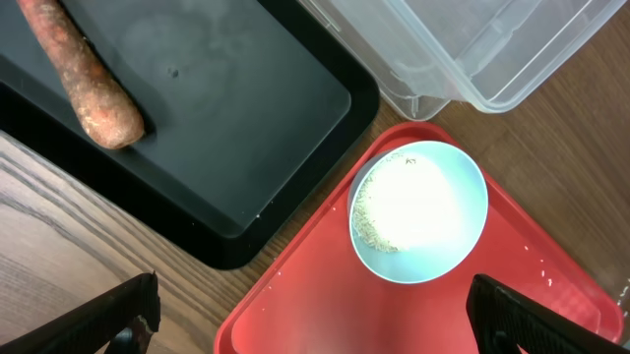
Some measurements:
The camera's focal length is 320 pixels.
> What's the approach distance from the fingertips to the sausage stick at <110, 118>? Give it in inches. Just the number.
5.3
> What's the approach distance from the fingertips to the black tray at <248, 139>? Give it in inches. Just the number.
7.0
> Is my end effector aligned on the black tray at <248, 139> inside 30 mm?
No.
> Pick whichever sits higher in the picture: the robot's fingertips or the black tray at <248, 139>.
The black tray at <248, 139>.
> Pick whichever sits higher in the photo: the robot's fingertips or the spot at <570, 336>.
The robot's fingertips.
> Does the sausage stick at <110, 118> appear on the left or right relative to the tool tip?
left
